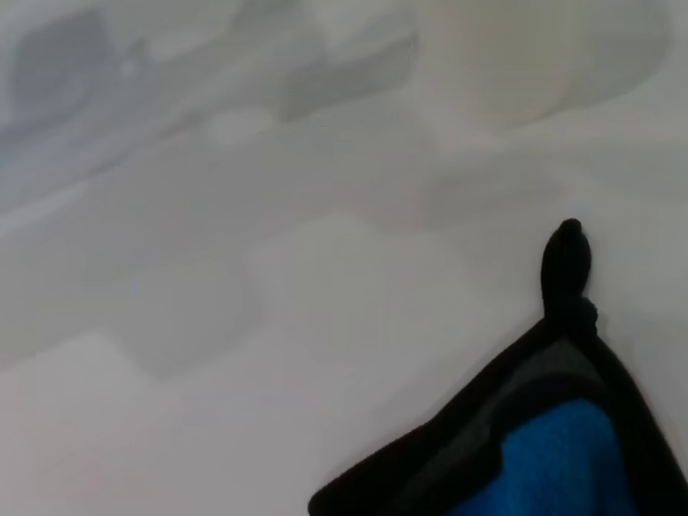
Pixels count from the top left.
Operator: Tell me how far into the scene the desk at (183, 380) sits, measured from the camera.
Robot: The depth is 24.8 cm.
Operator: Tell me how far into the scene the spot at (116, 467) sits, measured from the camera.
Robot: The depth is 23.8 cm.
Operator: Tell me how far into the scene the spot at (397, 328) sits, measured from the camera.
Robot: The depth is 23.4 cm.
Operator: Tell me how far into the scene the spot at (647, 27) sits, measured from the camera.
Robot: The depth is 26.8 cm.
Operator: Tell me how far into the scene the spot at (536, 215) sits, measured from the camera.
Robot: The depth is 24.1 cm.
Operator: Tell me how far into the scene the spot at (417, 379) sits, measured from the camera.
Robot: The depth is 22.3 cm.
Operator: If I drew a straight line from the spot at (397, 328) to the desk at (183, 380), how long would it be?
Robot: Around 7.8 cm.
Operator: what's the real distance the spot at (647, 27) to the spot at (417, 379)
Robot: Straight line: 16.4 cm.
